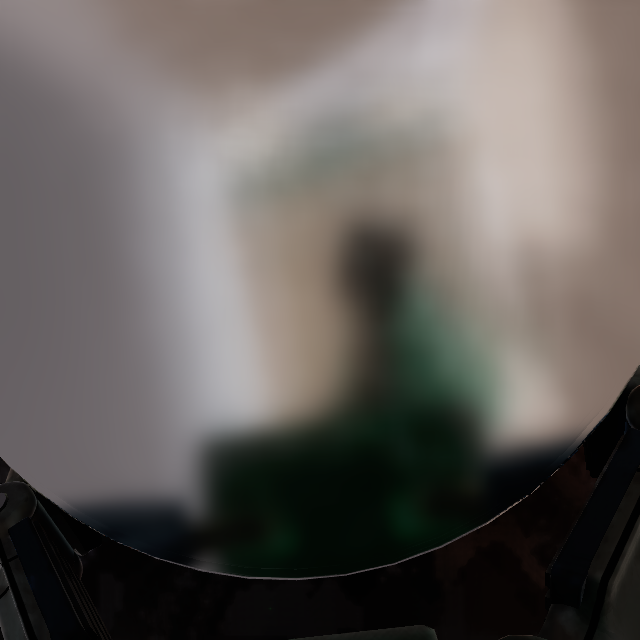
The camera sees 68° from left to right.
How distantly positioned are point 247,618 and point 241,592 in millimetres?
20

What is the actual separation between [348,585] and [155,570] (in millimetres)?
96

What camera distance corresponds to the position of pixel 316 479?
78 millimetres

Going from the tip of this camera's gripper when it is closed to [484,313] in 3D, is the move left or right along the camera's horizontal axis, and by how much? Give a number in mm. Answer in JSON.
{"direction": "right", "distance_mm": 25}

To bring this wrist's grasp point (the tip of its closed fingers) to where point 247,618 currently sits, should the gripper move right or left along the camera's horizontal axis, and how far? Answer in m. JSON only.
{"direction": "left", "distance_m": 0.036}

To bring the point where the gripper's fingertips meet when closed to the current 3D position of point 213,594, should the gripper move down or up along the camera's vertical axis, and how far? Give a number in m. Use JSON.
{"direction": "down", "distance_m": 0.132}

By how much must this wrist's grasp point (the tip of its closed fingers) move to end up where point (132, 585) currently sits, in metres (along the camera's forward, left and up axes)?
(0.081, 0.083, -0.104)

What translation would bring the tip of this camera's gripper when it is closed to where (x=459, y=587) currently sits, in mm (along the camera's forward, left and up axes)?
(100, -66, -116)

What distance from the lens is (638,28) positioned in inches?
2.62

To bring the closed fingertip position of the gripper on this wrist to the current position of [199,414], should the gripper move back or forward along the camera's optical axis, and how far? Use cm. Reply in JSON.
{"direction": "back", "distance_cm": 4.7}

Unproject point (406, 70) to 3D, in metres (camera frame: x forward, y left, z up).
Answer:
(0.070, -0.013, 0.037)

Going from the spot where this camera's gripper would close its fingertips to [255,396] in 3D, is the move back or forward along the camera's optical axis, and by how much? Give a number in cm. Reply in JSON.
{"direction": "back", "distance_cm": 4.9}

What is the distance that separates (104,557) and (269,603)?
0.092m

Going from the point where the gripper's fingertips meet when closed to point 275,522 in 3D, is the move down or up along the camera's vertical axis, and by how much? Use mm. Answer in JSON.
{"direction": "down", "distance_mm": 22}

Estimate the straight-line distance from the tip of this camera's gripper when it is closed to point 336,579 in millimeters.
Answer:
175

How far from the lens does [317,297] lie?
0.075m

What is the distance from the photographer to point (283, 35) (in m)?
0.071

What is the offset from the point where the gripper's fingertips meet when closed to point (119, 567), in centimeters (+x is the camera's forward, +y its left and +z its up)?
(7.5, 8.6, -9.3)

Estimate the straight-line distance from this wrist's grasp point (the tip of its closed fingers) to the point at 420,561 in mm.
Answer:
178

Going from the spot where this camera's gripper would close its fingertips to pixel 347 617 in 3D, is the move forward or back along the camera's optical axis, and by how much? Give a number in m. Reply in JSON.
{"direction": "forward", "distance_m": 0.095}
